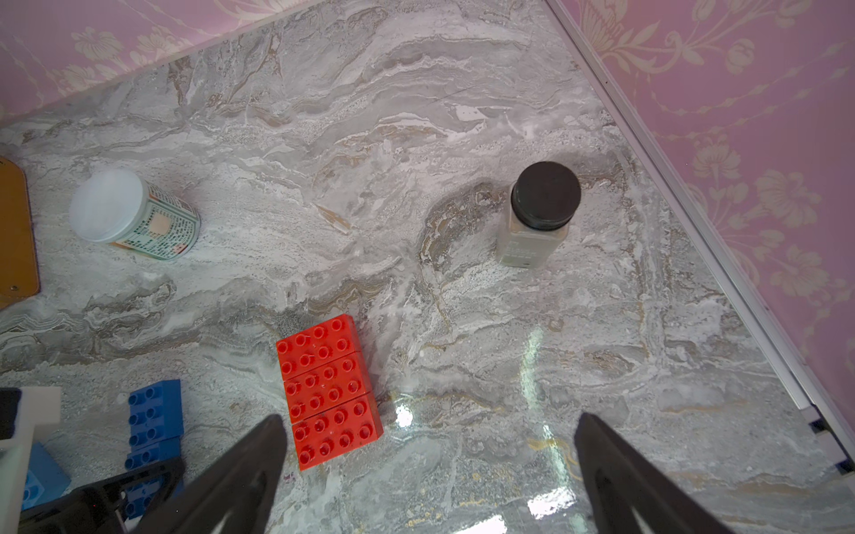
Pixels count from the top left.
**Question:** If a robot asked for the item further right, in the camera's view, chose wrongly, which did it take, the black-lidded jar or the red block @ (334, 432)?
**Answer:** The red block

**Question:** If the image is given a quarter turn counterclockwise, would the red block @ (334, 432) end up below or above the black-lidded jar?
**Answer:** Below

